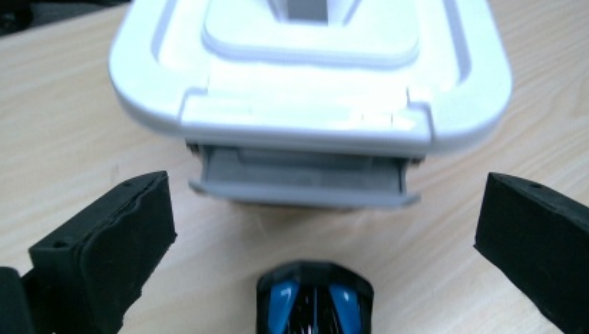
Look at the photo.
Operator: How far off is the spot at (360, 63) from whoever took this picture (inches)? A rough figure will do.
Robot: About 5 inches
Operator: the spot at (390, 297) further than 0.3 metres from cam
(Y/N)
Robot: N
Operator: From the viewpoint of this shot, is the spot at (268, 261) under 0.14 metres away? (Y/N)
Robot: N
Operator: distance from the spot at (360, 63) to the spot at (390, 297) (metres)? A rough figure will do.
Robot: About 0.16 metres
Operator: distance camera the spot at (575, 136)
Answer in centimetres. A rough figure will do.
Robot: About 28 centimetres
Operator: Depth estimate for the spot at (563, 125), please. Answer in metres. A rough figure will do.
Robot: About 0.28 metres
